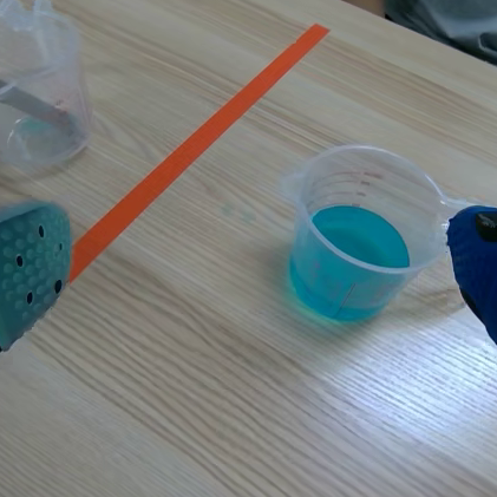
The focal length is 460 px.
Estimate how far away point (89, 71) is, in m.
0.43
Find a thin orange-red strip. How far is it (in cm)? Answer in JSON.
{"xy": [135, 202], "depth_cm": 35.0}
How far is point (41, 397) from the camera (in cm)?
26.6
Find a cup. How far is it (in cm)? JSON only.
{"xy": [373, 216], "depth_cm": 32.4}
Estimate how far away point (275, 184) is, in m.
0.38
